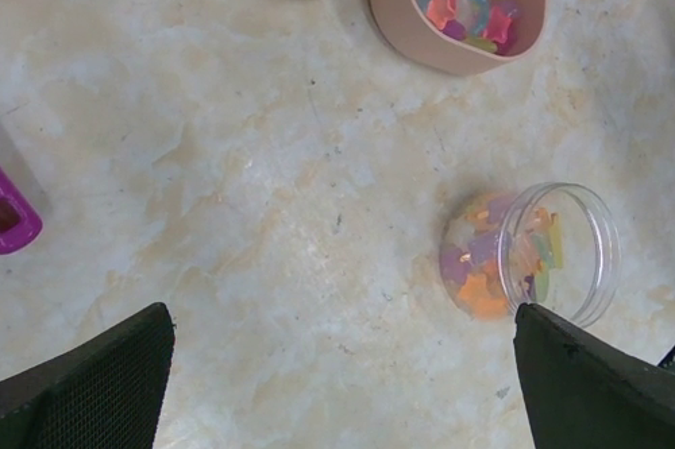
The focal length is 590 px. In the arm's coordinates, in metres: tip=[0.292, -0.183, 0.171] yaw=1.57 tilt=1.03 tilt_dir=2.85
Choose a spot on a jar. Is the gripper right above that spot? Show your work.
Jar: pixel (531, 250)
Going straight down, the gripper lands at: (209, 309)
Error right in the picture ~ 0.176 m
Error up in the picture ~ 0.033 m
Picture right, in the arm's axes = (cos(yaw), sin(yaw)) = (cos(1.57), sin(1.57)) = (0.001, 1.000)
Picture up, in the arm's axes = (-sin(yaw), cos(yaw)) = (-1.000, 0.001)
Move = error right * picture right + error up * picture up = 0.176 * (0.001, 1.000) + 0.033 * (-1.000, 0.001) = (-0.033, 0.176) m
Goal = tip + move = (0.292, -0.183) + (-0.033, 0.176) = (0.259, -0.007) m
Distance to move = sqrt((-0.033)**2 + 0.176**2) = 0.179 m
Lined up (within 0.02 m)? 0.179 >= 0.02, so no
